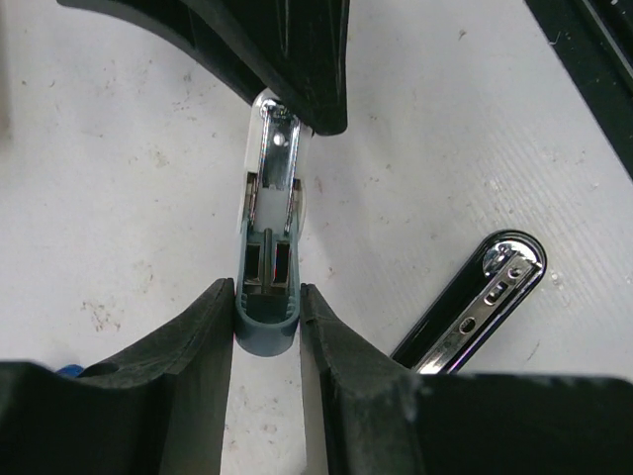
Q: The spot at pixel (525, 353) or the spot at pixel (204, 251), farther from camera?
A: The spot at pixel (204, 251)
Q: depth of the spot at pixel (470, 227)
(Unit: millimetres)
A: 264 mm
Q: For this image, determine the depth of the spot at pixel (6, 117). (Unit: millimetres)
A: 335 mm
